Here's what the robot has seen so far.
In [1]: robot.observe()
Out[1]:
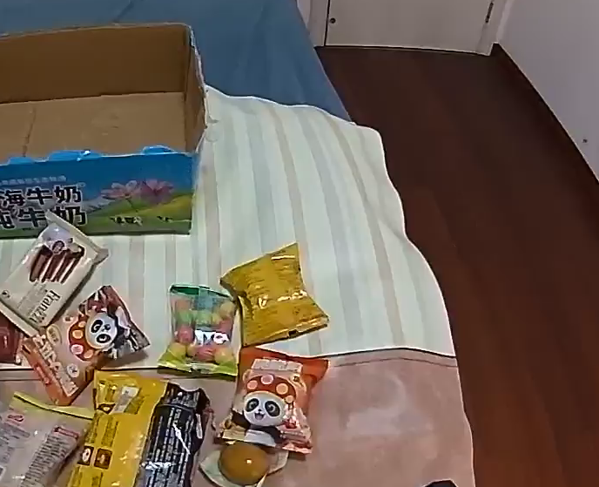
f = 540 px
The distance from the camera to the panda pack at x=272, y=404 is 0.45 meters.
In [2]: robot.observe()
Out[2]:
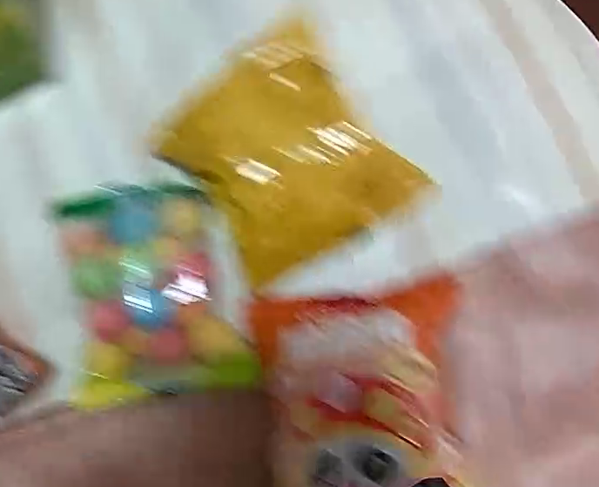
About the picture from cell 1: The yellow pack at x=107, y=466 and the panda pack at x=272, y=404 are 0.15 meters apart.
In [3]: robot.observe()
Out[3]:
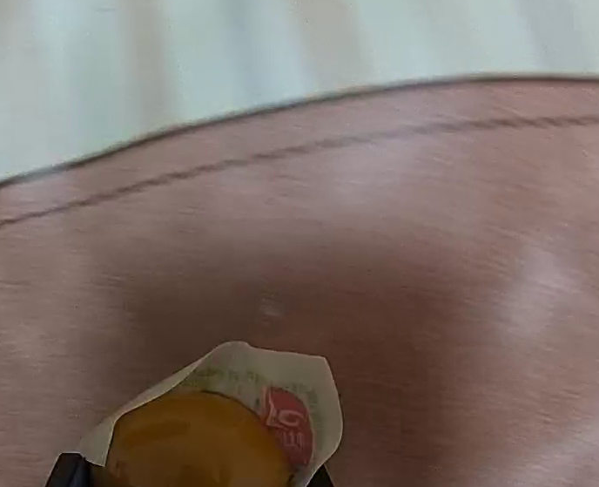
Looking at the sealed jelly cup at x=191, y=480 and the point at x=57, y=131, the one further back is the point at x=57, y=131.
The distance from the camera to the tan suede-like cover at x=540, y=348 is 0.14 meters.
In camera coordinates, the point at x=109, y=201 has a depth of 0.14 meters.
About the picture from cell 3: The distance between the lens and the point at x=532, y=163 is 0.14 meters.
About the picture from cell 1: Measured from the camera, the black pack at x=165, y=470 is 0.41 meters away.
